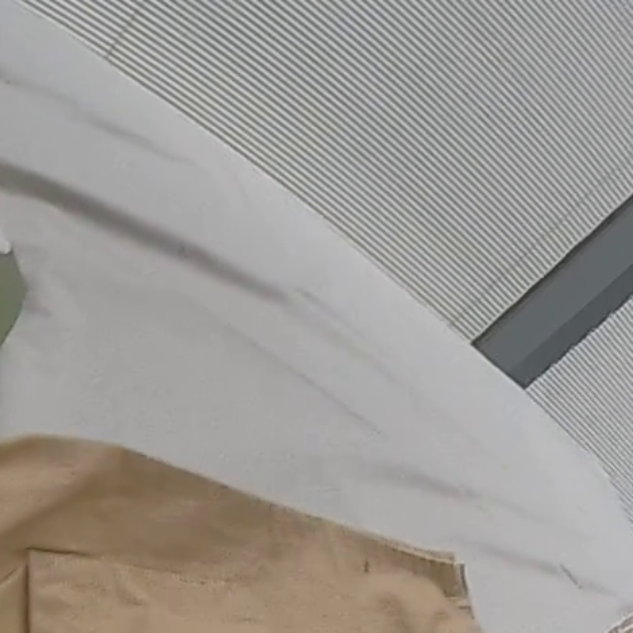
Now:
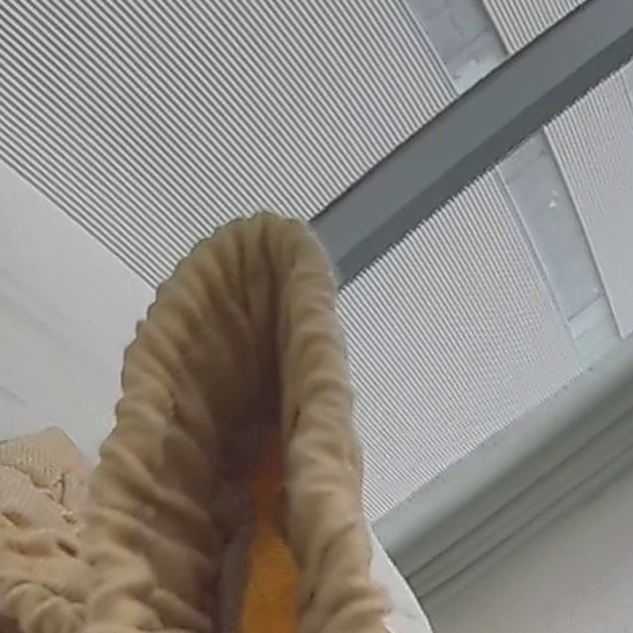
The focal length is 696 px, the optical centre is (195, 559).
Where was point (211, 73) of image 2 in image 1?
[485, 106]
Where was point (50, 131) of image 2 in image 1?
[341, 169]
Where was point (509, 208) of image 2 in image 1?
out of view
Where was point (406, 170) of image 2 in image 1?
out of view
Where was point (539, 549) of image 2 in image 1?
out of view
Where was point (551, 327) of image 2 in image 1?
out of view
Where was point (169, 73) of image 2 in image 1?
[446, 109]
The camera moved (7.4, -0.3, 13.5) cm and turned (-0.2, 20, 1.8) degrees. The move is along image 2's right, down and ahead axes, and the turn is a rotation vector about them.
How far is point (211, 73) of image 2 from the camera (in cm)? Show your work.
Same point in image 1: (485, 106)
Lens distortion: too large to triangulate
Depth ~ 105.4 cm
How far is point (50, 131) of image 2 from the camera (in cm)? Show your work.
Same point in image 1: (341, 169)
Lens distortion: too large to triangulate
Depth ~ 104.9 cm
